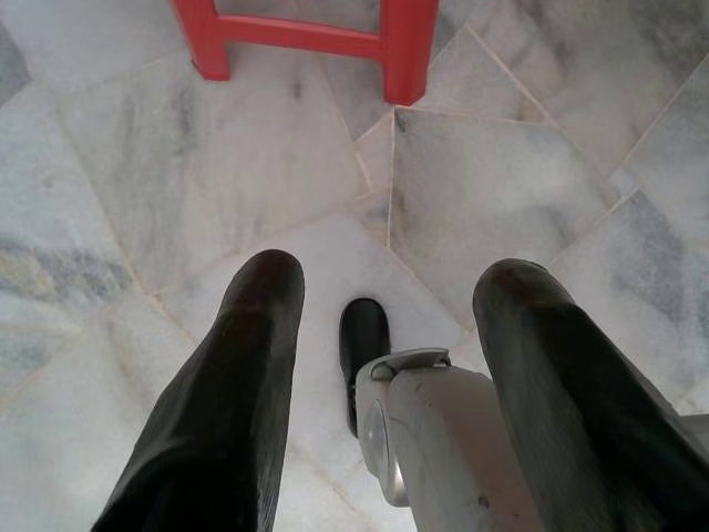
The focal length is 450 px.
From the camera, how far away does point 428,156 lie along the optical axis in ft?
2.230

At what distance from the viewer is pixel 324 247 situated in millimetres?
668

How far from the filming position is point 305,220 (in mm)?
669

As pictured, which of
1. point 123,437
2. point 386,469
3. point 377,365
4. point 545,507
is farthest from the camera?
point 123,437

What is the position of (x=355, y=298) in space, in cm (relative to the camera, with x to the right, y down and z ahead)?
(-0.3, 4.6, 66.4)

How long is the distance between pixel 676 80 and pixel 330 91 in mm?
535

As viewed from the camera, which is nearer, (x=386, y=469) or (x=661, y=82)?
(x=386, y=469)

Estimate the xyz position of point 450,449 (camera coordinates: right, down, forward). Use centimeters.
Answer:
(3.9, 7.7, 19.1)

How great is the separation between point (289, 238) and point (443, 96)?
0.316 meters

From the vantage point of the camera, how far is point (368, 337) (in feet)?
2.074

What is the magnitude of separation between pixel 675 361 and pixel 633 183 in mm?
274

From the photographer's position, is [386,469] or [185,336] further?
[185,336]

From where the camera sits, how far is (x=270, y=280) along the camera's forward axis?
91 mm

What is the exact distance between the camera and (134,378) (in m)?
0.654

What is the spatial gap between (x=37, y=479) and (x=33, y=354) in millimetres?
177

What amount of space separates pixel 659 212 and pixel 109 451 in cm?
88.7

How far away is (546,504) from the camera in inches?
2.87

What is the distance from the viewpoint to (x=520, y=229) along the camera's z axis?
0.678m

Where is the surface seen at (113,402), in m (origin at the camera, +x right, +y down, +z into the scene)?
(-0.351, 0.195, 0.652)

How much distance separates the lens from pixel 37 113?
674 mm

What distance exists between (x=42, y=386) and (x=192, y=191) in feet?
1.158

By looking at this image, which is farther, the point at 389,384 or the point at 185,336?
the point at 185,336

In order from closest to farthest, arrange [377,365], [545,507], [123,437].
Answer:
1. [545,507]
2. [377,365]
3. [123,437]
